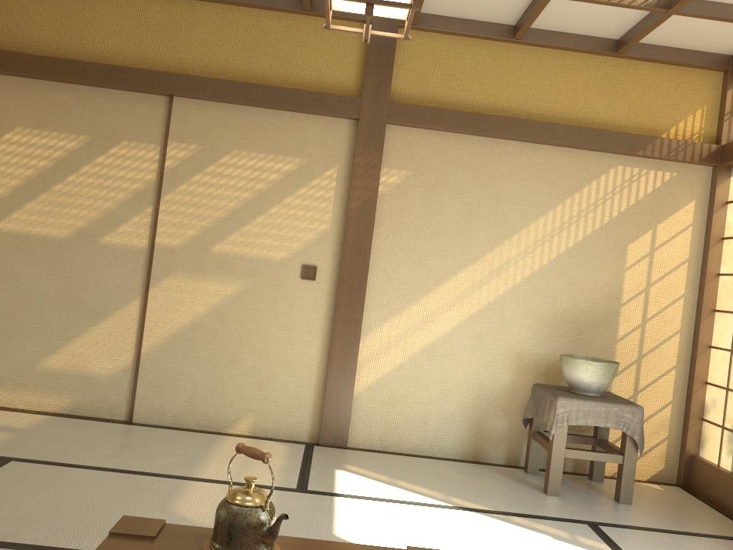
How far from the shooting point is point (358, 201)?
181 inches

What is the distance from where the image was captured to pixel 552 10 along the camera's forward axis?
4331mm

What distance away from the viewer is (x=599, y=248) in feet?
15.6

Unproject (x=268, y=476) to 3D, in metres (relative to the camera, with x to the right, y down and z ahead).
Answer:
(-0.54, 1.11, 3.78)

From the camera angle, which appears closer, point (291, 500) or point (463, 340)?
point (291, 500)

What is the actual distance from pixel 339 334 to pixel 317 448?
2.50 feet

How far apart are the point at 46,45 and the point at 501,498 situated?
4131 mm

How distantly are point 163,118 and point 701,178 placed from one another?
12.3ft

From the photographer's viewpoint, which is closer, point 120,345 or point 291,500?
point 291,500

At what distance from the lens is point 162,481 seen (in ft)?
11.4

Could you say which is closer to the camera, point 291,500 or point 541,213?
point 291,500

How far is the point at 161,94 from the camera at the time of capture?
15.1ft

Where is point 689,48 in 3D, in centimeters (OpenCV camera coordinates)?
(222, -156, 467)

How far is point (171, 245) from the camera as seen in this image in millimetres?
4633

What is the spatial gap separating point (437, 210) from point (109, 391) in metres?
2.55

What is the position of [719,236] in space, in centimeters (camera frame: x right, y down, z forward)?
(243, -27, 470)

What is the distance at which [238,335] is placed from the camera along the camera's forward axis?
4651 millimetres

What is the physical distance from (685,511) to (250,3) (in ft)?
13.9

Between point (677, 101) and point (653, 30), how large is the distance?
1.89 ft

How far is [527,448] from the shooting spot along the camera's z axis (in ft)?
15.0

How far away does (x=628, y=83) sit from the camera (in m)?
4.75
